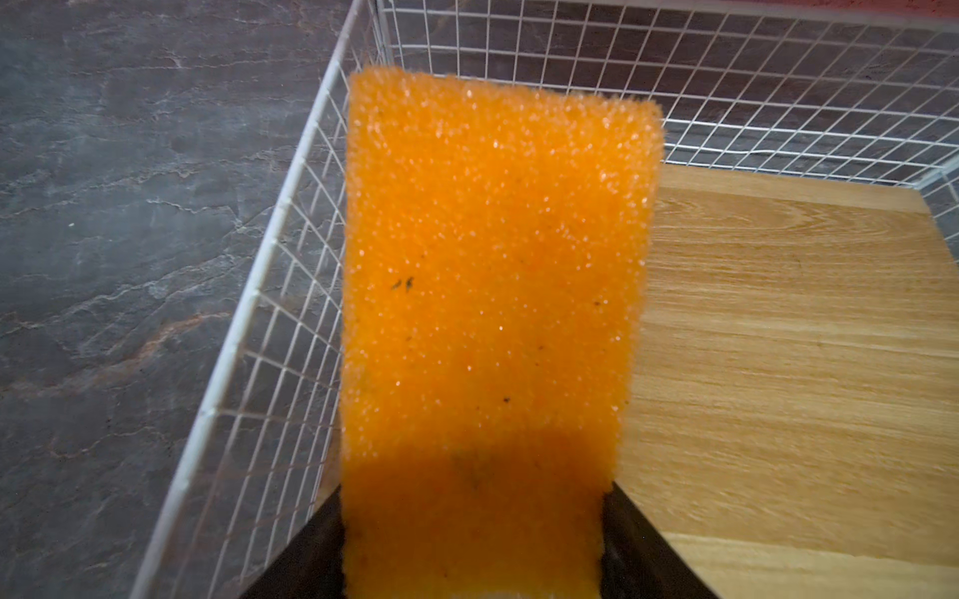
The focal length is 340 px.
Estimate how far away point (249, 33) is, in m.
0.24
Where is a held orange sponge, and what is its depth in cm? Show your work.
Position in the image: (493, 290)
Opposite edges: (343, 331), (635, 344)
Size in the image = sqrt((635 - 343)**2 + (344 - 331)**2) = 292 px
Real size ~ 6.5 cm
Depth = focal length * real size / size in the image = 340 * 6.5 / 292 = 7.6 cm
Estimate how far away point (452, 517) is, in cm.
7.5
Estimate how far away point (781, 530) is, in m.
0.12
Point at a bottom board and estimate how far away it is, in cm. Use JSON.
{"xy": [778, 363], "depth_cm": 14.8}
